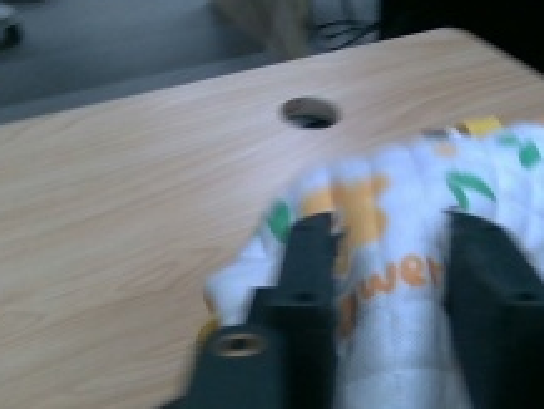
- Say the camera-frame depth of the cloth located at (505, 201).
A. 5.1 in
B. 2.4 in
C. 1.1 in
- A
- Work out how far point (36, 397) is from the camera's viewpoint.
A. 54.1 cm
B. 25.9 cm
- B
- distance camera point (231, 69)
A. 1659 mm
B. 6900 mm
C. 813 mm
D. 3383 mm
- A
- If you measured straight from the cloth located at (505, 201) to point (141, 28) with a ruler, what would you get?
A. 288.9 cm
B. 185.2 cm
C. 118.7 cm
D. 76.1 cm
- B
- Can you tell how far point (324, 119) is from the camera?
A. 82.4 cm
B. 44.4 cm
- B
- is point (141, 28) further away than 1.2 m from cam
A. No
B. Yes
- B
